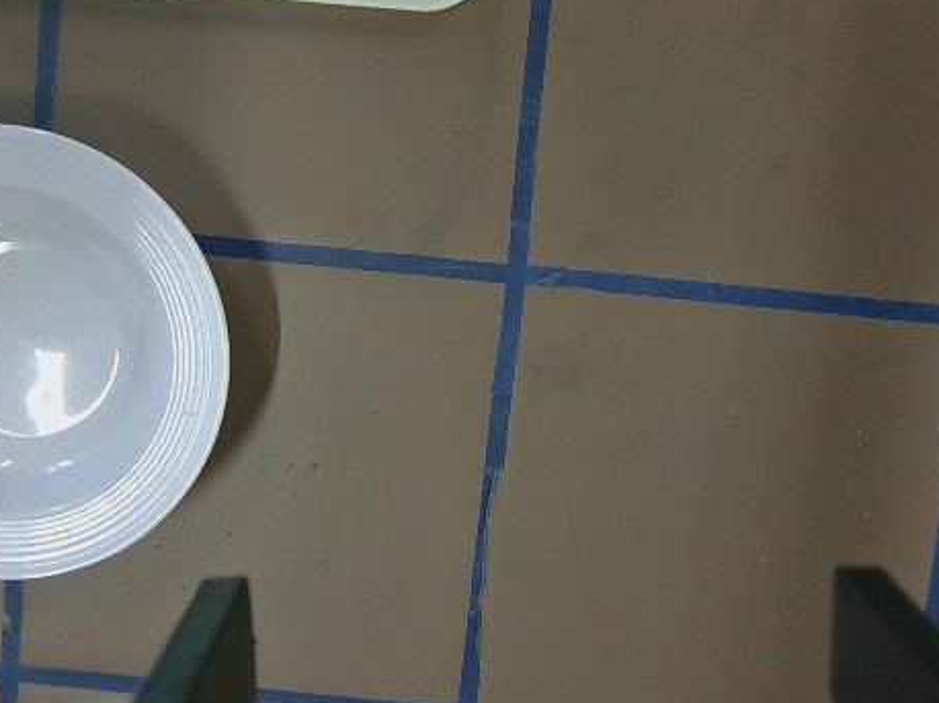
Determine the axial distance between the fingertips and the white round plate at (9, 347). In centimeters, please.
32.6
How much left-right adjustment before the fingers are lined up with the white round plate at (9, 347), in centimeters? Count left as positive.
24.6
